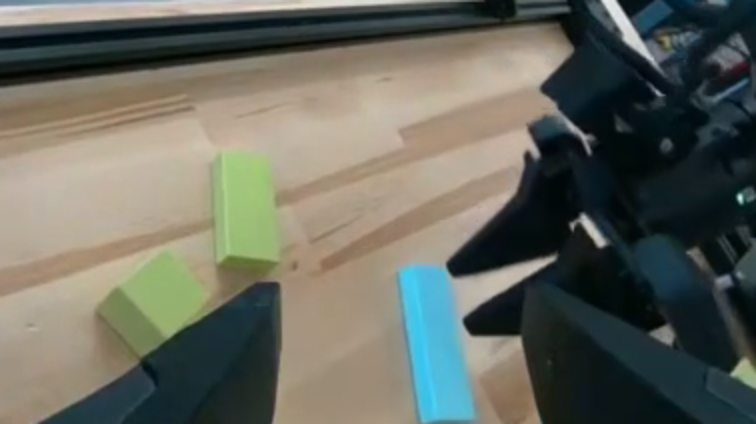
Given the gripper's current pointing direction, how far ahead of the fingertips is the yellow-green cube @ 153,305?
0.14 metres
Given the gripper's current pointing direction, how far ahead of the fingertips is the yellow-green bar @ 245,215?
0.21 metres
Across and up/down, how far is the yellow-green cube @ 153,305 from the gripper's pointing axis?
0.09 metres left; 0.07 metres down
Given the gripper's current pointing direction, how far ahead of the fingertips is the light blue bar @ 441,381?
0.20 metres
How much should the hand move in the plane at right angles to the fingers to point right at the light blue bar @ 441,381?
0.04 metres right; 0.16 metres down
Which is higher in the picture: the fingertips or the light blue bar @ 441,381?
the fingertips
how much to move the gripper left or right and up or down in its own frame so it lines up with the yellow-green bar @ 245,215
0.07 metres left; 0.06 metres down
